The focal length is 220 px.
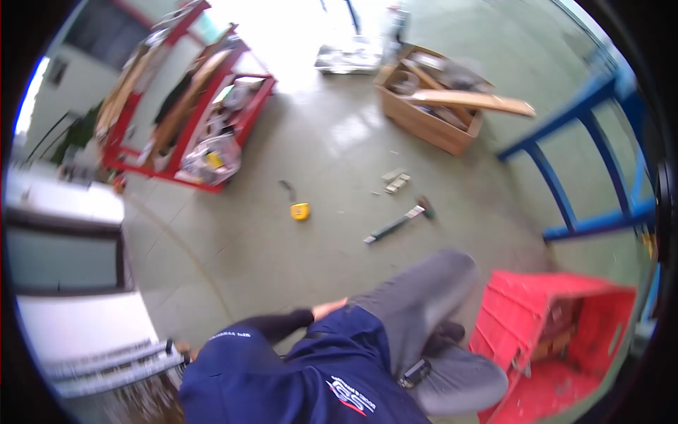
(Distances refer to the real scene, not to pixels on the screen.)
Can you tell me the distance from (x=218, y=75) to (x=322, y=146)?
543 mm

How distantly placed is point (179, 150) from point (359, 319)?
2.727 ft

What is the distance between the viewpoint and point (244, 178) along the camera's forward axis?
3.270 ft

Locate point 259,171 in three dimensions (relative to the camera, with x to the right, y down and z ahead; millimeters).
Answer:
(-382, -202, 974)

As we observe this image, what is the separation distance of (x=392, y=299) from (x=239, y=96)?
3.729 ft

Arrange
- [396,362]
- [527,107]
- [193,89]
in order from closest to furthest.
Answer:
[396,362]
[527,107]
[193,89]

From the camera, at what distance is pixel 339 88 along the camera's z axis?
953 millimetres

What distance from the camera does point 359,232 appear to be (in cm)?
84.3

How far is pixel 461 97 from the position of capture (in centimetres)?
62.2

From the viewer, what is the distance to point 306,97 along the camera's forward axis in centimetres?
96.5

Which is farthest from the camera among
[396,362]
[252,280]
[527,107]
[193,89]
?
[252,280]

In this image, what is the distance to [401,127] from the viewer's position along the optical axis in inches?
32.00

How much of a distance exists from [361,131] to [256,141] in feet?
1.717

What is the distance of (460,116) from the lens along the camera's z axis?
0.695m

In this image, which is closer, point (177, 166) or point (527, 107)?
point (527, 107)

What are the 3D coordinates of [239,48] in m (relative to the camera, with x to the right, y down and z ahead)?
(-0.418, -0.684, 0.633)

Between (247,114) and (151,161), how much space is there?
0.514 m

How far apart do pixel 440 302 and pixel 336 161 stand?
0.666m

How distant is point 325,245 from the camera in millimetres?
874

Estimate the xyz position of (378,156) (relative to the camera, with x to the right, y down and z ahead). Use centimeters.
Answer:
(15.1, -22.7, 84.5)

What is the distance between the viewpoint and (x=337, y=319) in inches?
18.68

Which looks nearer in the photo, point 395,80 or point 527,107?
point 527,107
